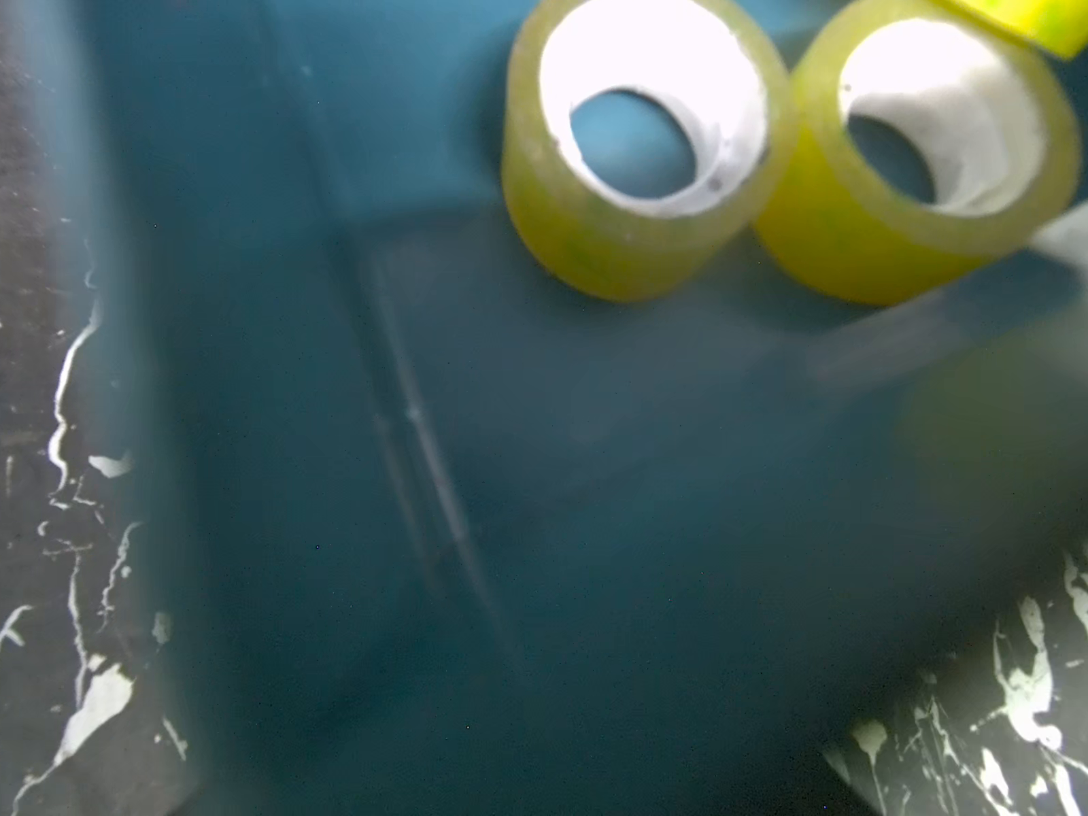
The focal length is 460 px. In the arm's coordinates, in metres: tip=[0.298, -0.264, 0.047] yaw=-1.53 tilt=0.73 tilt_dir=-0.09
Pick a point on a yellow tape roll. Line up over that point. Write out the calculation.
Yellow tape roll: at (688, 52)
Going straight down, the gripper lands at: (515, 619)
Gap right in the picture ≈ 0.052 m
Gap up in the picture ≈ 0.160 m
Picture right, in the arm's axes = (cos(yaw), sin(yaw)) = (cos(-1.53), sin(-1.53)) = (0.041, -0.999)
Picture up, in the arm's axes = (-sin(yaw), cos(yaw)) = (0.999, 0.041)
Move = gap right × picture right + gap up × picture up = 0.052 × (0.041, -0.999) + 0.160 × (0.999, 0.041) = (0.162, -0.045) m
New position = tip + move = (0.298, -0.264) + (0.162, -0.045) = (0.460, -0.309) m
Distance to move = √(0.162² + (-0.045)²) = 0.168 m
Already lined up (within 0.02 m)? 0.168 ≥ 0.02, so no
